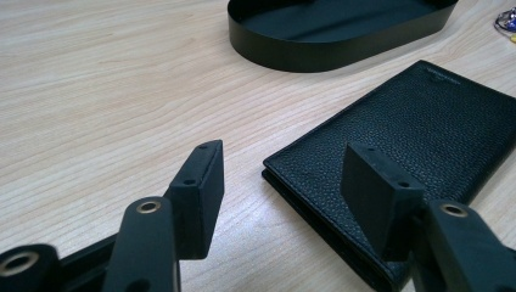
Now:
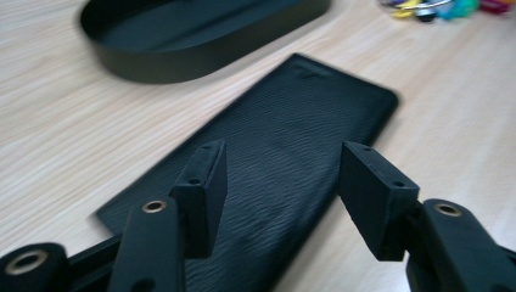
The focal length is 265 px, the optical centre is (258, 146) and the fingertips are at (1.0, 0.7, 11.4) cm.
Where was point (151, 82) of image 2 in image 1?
[282, 69]
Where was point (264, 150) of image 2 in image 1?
[400, 140]
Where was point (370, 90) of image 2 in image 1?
[505, 100]
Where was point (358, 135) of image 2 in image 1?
[496, 139]
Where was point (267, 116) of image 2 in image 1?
[402, 109]
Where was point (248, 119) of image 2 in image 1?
[385, 110]
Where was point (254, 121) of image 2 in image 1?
[391, 112]
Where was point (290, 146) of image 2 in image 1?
[425, 141]
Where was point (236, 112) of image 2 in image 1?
[370, 103]
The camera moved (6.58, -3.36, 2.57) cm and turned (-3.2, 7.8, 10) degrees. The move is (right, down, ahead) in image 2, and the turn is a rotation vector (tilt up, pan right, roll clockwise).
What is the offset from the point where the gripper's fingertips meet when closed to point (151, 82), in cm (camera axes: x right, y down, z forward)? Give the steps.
Same point in image 1: (282, 69)
Lens distortion: small
Without the rotation = (282, 69) rotated by (3.2, -7.8, -10) degrees = (231, 53)
Parallax in x = 231 - 151 = 80 px
Pixels from centre = 231 - 258 = -27 px
Depth = (focal length · move right - pixels from centre · move ahead) / parallax = (265 · 6.58 - (-27) · 2.57) / 80 = (1743.7 - (-69.39)) / 80 = 1813.09 / 80 = 22.7 cm
Right of the camera = (x - centre x) · depth / focal length = (151 - 258) · 22.7 / 265 = -9.2 cm
Down from the camera = (y - centre y) · depth / focal length = (82 - 146) · 22.7 / 265 = -5.5 cm
Offset = (right, down, depth) - fingertips = (-9.2, -5.5, 22.7) - (1.0, 0.7, 11.4) = (-10.2, -6.2, 11.3) cm
Would the fingertips close on that exact spot? no
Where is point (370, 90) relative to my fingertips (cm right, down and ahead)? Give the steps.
Same point in image 1: (505, 100)
Lens distortion: small
Without the rotation = (505, 100) rotated by (3.2, -7.8, -10) degrees = (437, 55)
Parallax in x = 437 - 370 = 67 px
Pixels from centre = 437 - 258 = 179 px
Depth = (focal length · move right - pixels from centre · move ahead) / parallax = (265 · 6.58 - 179 · 2.57) / 67 = (1743.7 - 460.03) / 67 = 1283.67 / 67 = 19.2 cm
Right of the camera = (x - centre x) · depth / focal length = (370 - 258) · 19.2 / 265 = 8.1 cm
Down from the camera = (y - centre y) · depth / focal length = (90 - 146) · 19.2 / 265 = -4.1 cm
Offset = (right, down, depth) - fingertips = (8.1, -4.1, 19.2) - (1.0, 0.7, 11.4) = (7.1, -4.8, 7.8) cm
Would the fingertips close on that exact spot? no
